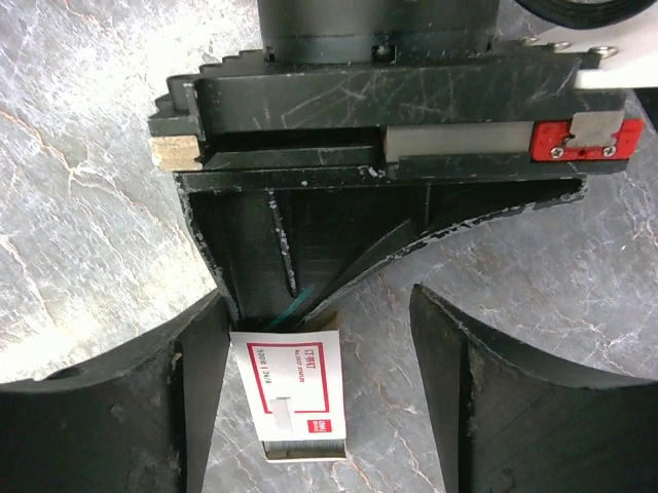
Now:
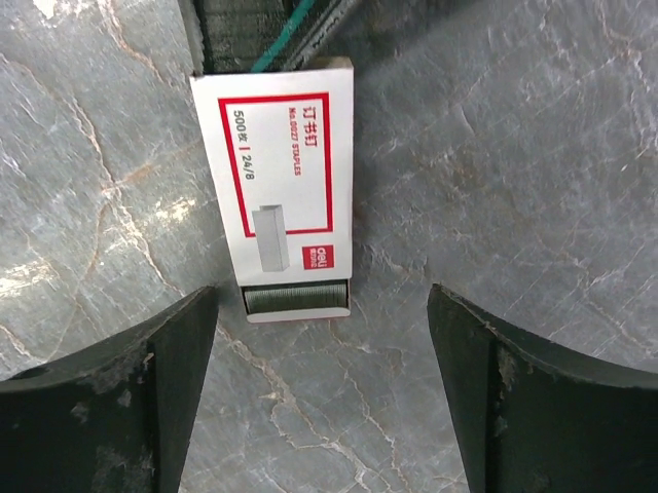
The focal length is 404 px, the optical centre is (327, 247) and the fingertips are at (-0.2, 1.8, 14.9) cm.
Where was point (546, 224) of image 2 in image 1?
[560, 297]
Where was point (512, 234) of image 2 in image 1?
[532, 307]
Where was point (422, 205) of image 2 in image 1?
[452, 288]
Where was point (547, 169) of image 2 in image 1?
[556, 253]
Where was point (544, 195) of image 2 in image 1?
[556, 274]
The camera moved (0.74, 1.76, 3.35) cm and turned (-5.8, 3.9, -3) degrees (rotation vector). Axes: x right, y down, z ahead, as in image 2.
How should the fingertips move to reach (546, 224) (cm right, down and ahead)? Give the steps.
In image 1: (560, 297)
Lens distortion: small
With the camera's turn undone = (560, 297) rotated by (5.8, -3.9, 3) degrees = (521, 266)
Disparity in y = 266 - 224 = 42 px
Pixels from centre = 266 - 247 = 19 px
Depth = (focal length * move down - pixels from centre * move ahead) / disparity = (404 * 1.76 - 19 * 3.35) / 42 = (711.04 - 63.65) / 42 = 647.39 / 42 = 15.4 cm
Right of the camera ~ 8.5 cm
Down from the camera ~ -0.9 cm
From the fingertips = (right, down, depth) - fingertips = (8.5, -0.9, 15.4) - (-0.2, 1.8, 14.9) = (8.7, -2.7, 0.5) cm
Between the fingers? no
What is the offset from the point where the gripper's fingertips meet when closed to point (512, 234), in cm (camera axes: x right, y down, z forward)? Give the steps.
In image 1: (532, 307)
Lens distortion: small
With the camera's turn undone = (532, 307) rotated by (5.8, -3.9, 3) degrees = (494, 274)
Disparity in y = 274 - 234 = 40 px
Pixels from centre = 274 - 247 = 27 px
Depth = (focal length * move down - pixels from centre * move ahead) / disparity = (404 * 1.76 - 27 * 3.35) / 40 = (711.04 - 90.45) / 40 = 620.59 / 40 = 15.5 cm
Right of the camera = (x - centre x) * depth / focal length = (512 - 327) * 15.5 / 404 = 7.1 cm
Down from the camera = (y - centre y) * depth / focal length = (234 - 247) * 15.5 / 404 = -0.5 cm
From the fingertips = (right, down, depth) - fingertips = (7.1, -0.5, 15.5) - (-0.2, 1.8, 14.9) = (7.3, -2.3, 0.6) cm
Between the fingers? no
